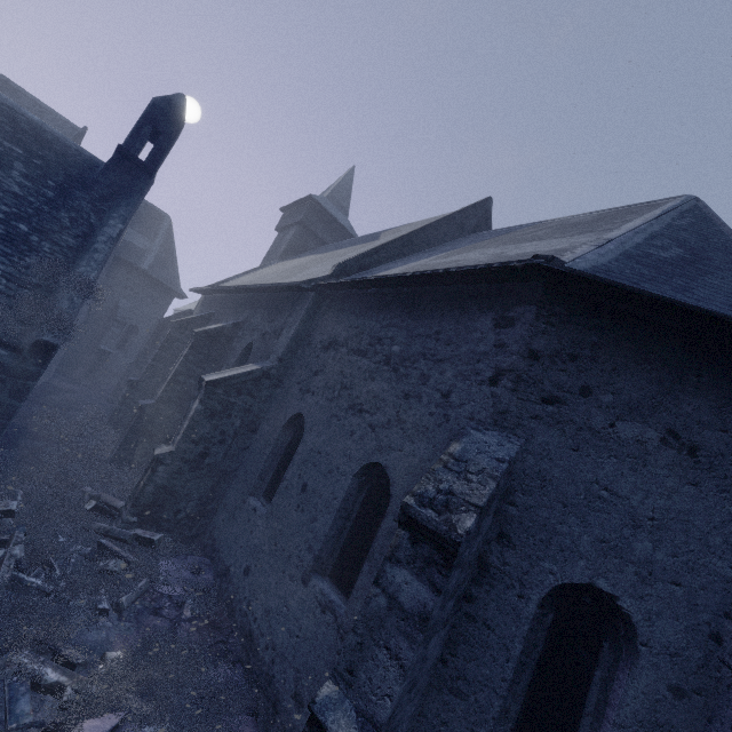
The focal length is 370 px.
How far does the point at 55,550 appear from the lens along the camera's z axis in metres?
6.30

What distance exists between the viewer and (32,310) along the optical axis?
843 cm

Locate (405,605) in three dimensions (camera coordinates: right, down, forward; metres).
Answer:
(0.37, 2.22, 3.39)

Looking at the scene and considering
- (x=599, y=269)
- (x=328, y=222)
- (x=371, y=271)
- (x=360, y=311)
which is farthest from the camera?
(x=328, y=222)

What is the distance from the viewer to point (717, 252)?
5.79 m

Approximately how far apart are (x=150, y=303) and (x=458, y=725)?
25958mm

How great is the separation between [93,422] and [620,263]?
16622 mm

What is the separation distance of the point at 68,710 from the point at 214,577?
329 centimetres

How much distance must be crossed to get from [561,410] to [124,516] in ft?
28.3

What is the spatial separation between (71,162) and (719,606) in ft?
60.9

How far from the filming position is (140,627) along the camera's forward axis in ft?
19.4

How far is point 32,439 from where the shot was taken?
35.7 feet

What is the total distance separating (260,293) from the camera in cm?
1275

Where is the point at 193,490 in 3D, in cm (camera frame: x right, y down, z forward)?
(-399, 287, 848)

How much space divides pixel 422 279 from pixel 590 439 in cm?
351

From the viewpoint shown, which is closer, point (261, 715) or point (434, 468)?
point (434, 468)

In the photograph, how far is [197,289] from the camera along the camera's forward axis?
18219mm

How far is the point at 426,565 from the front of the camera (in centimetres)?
345

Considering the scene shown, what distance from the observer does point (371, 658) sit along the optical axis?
3336 millimetres

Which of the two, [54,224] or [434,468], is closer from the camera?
[434,468]

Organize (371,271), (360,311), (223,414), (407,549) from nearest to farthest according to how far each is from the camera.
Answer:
(407,549) < (360,311) < (223,414) < (371,271)

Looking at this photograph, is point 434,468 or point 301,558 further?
point 301,558

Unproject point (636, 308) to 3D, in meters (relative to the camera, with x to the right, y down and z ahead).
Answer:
(3.39, -0.72, 4.58)
